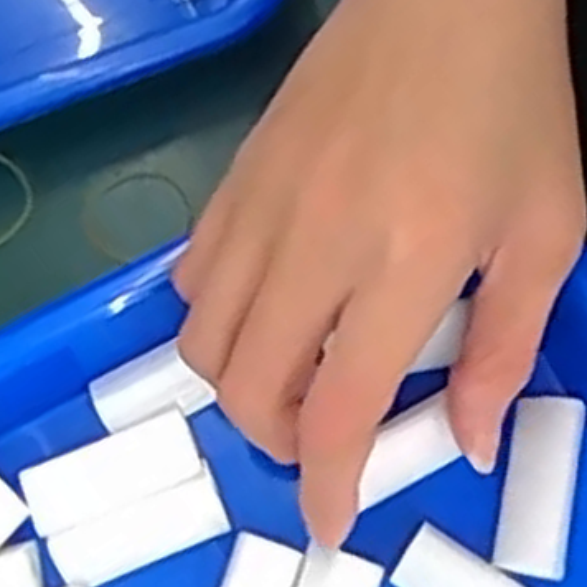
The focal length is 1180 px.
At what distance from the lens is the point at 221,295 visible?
0.285 meters

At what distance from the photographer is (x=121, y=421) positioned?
315 millimetres

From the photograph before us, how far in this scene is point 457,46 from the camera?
0.269m

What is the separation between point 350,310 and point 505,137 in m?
0.054

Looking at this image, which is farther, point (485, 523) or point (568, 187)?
point (485, 523)

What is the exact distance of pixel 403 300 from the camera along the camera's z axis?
25.9 centimetres

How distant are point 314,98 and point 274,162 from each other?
1.8cm

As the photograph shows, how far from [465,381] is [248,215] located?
0.228 ft

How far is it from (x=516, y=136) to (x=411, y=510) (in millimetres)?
105

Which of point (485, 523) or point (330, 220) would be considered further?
point (485, 523)

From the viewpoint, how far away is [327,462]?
0.273 metres

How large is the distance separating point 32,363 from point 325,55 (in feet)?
0.367

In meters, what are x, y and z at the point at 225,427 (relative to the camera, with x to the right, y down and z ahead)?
(-0.019, 0.037, 0.323)

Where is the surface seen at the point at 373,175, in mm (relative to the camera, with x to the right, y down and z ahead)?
(18, -26, 261)

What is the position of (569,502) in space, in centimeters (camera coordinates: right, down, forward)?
(7.1, 5.4, 30.5)

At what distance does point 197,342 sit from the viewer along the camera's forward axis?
29.0 centimetres

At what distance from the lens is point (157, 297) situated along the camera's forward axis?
313mm

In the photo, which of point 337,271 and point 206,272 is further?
point 206,272

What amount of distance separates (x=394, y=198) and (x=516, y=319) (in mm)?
53

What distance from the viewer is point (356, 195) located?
261 millimetres

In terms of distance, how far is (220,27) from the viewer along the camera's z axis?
33.8cm
